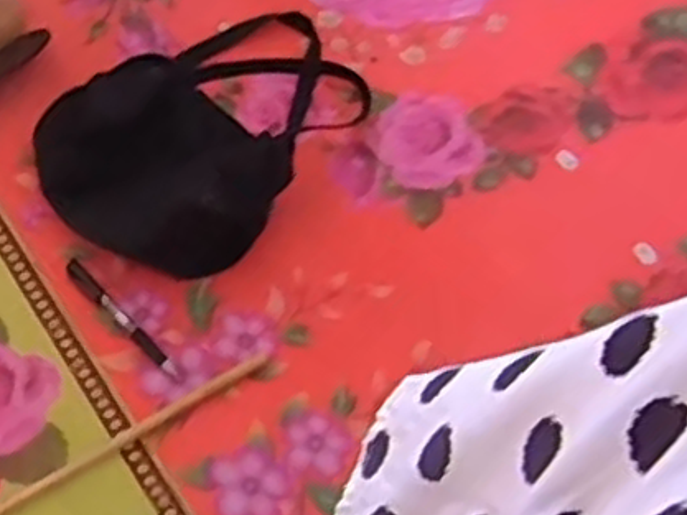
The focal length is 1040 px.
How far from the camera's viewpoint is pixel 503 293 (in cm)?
97.5

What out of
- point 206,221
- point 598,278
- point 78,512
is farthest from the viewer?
point 598,278

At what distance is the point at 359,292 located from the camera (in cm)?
94.8

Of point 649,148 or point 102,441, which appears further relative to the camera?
point 649,148

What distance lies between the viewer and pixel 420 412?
0.327 metres

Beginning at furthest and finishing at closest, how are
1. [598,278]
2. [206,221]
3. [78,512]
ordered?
[598,278] → [206,221] → [78,512]

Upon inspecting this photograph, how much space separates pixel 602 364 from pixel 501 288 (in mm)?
716

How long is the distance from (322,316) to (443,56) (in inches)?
12.38

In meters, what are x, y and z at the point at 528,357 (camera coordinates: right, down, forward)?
(0.049, 0.028, 0.299)

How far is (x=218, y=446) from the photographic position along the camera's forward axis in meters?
0.852

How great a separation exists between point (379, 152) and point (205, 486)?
1.219ft

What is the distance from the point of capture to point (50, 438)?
833 millimetres

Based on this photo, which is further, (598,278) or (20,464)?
(598,278)

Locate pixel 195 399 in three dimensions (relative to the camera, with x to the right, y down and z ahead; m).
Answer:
(-0.123, 0.118, 0.860)

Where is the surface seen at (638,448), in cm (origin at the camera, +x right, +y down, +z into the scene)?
(6.3, 4.2, 24.2)

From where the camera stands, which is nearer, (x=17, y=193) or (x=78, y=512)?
(x=78, y=512)

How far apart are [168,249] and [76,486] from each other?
0.222m

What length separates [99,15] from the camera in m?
1.013

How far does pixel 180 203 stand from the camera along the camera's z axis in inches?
35.61

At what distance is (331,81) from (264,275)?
0.713ft

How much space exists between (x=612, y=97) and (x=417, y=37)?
0.650 ft

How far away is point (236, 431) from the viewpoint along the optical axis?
86.1 centimetres

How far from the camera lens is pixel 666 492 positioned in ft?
0.729
